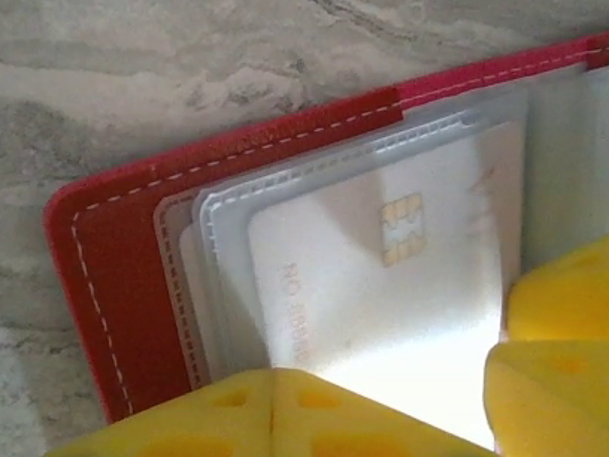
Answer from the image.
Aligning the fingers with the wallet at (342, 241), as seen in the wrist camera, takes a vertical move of 2 cm up.
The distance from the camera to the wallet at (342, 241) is 9 cm.
